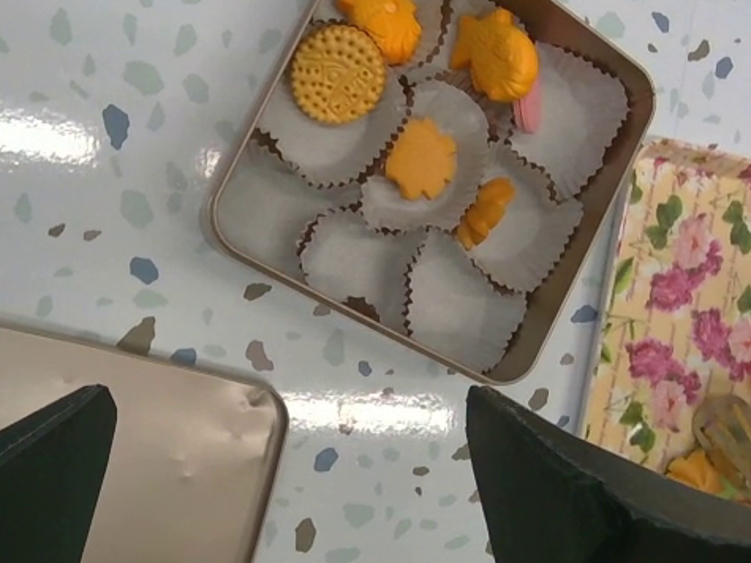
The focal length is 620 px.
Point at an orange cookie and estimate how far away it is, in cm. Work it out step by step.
Position in the image: (337, 68)
Endpoints: (338, 26), (338, 124)
Apparent size = 124 - 26 = 98 px
Actual size: about 4.7 cm
Distance from the camera = focal length * actual size / apparent size = 620 * 4.7 / 98 = 29.7 cm
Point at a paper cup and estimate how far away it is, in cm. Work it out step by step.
Position in the image: (460, 315)
Endpoints: (408, 274), (513, 333)
Apparent size = sqrt((513 - 408)^2 + (333 - 274)^2) = 120 px
Actual size: about 6.8 cm
Distance from the camera = focal length * actual size / apparent size = 620 * 6.8 / 120 = 35.1 cm
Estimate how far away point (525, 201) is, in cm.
34.7
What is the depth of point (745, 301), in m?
0.416
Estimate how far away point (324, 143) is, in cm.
33.5
